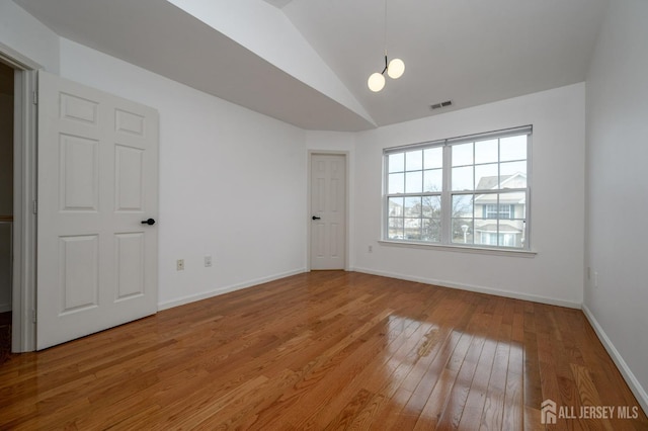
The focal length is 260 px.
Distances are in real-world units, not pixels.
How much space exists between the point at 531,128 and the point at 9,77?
5.65 meters

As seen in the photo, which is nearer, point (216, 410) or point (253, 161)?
point (216, 410)

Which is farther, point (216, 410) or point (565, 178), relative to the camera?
point (565, 178)

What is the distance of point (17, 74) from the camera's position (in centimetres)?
194

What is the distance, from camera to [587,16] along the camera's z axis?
2229 mm

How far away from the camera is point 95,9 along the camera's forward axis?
6.14 feet

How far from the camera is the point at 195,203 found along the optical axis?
9.97ft

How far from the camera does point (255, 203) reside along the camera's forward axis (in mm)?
3730

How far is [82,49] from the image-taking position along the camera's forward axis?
2254mm

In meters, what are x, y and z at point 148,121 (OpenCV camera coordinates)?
(-1.73, -0.92, 2.54)

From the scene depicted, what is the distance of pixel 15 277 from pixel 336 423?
8.21 ft

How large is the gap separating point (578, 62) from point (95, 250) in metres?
4.92

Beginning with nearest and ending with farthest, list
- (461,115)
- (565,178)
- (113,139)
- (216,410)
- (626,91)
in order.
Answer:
(216,410) < (626,91) < (113,139) < (565,178) < (461,115)

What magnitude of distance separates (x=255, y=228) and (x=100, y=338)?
2.00 m

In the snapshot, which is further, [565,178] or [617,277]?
[565,178]

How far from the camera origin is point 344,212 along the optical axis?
4668 millimetres

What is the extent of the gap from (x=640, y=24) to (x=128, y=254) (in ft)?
13.5

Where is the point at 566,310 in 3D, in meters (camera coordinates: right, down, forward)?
(2.63, 1.03, 2.79)

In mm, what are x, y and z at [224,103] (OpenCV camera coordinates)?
(-1282, -1438, 3311)

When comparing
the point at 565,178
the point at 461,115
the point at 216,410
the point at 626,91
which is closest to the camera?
the point at 216,410

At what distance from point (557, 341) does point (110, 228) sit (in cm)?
392

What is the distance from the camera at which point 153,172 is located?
2.60 m

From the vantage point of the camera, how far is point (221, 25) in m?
2.11
